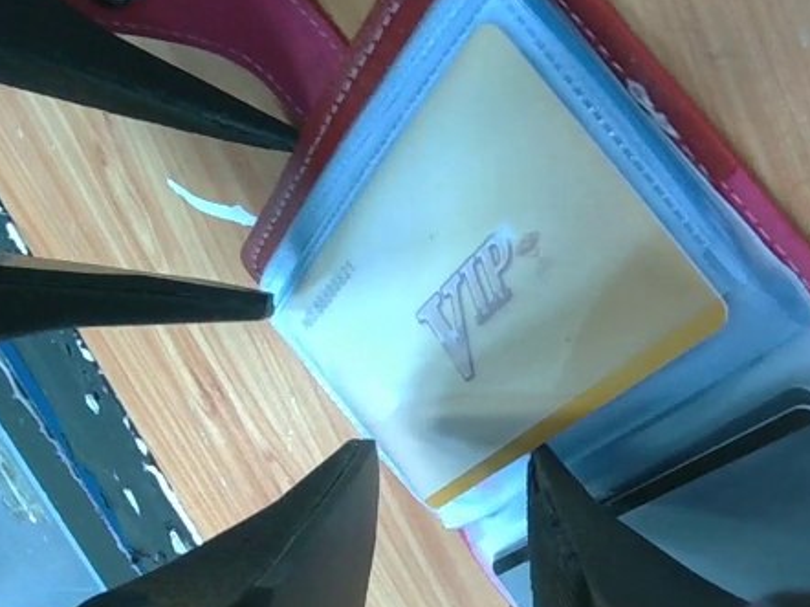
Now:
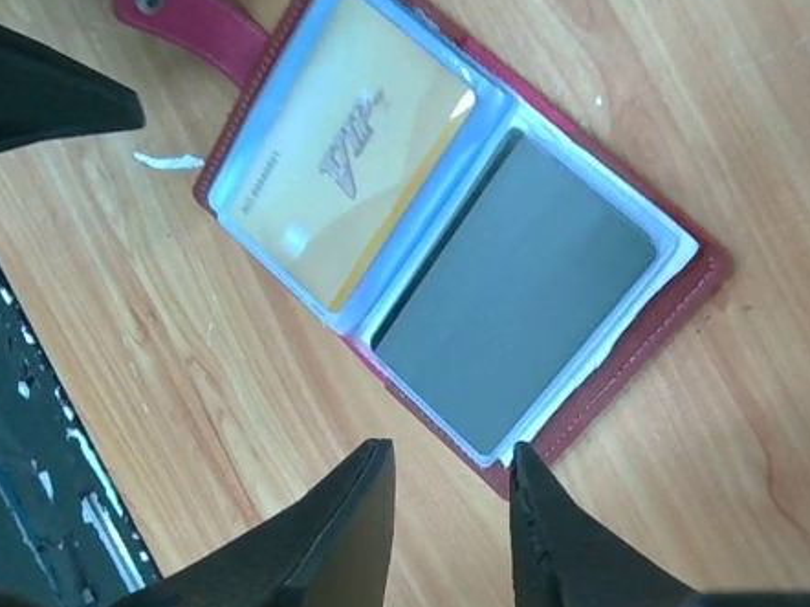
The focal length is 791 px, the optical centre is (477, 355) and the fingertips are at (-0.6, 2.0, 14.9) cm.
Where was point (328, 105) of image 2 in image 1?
[440, 226]
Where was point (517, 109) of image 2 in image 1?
out of view
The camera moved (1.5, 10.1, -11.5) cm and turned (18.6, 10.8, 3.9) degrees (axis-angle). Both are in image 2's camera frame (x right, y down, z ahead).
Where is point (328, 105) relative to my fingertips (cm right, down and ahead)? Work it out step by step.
Match in image 1: (440, 226)
Lens distortion: small
Without the rotation = (440, 226) rotated by (-18.6, -10.8, -3.9) degrees = (286, 494)
Disparity in y = 494 - 105 = 389 px
Pixels from centre = 494 - 355 = 139 px
Depth = (focal length · move down - pixels from centre · move ahead) / disparity = (791 · 10.1 - 139 · (-11.5)) / 389 = (7989.1 - (-1598.5)) / 389 = 9587.6 / 389 = 24.6 cm
Right of the camera = (x - centre x) · depth / focal length = (328 - 477) · 24.6 / 791 = -4.6 cm
Down from the camera = (y - centre y) · depth / focal length = (105 - 355) · 24.6 / 791 = -7.8 cm
Offset = (right, down, depth) - fingertips = (-4.6, -7.8, 24.6) - (-0.6, 2.0, 14.9) = (-4.0, -9.8, 9.7) cm
Between the fingers? no
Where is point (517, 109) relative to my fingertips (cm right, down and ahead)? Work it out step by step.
Match in image 1: out of view, so can't triangulate
Depth by eye ≈ 22.4 cm
Right of the camera = (x - centre x) · depth / focal length = (517 - 477) · 22.4 / 791 = 1.1 cm
Down from the camera = (y - centre y) · depth / focal length = (109 - 355) · 22.4 / 791 = -7.0 cm
Offset = (right, down, depth) - fingertips = (1.1, -7.0, 22.4) - (-0.6, 2.0, 14.9) = (1.7, -9.0, 7.5) cm
Between the fingers? no
